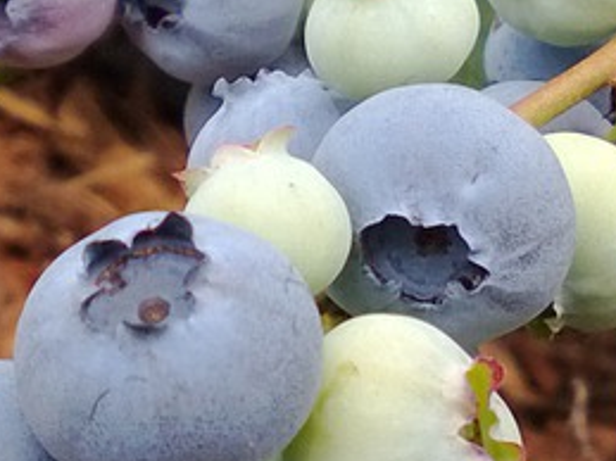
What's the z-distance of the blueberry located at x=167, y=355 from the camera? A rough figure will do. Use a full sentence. The camera depth at the blueberry located at x=167, y=355 is 5 inches.
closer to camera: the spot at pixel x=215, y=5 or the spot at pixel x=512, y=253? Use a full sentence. Weighing the spot at pixel x=215, y=5 against the spot at pixel x=512, y=253 for camera distance, the nearer is the spot at pixel x=512, y=253.
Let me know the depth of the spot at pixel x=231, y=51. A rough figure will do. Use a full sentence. From where the picture was taken, the spot at pixel x=231, y=51 is about 7 inches away.
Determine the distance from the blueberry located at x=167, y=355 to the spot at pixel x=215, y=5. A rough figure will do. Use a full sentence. The estimated distance from the spot at pixel x=215, y=5 to the blueberry located at x=167, y=355 is 2 inches.
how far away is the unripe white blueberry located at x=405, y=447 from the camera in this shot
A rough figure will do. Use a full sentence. In this image, the depth of the unripe white blueberry located at x=405, y=447 is roughly 5 inches.
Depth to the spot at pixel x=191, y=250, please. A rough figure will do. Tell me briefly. The spot at pixel x=191, y=250 sits 5 inches from the camera.
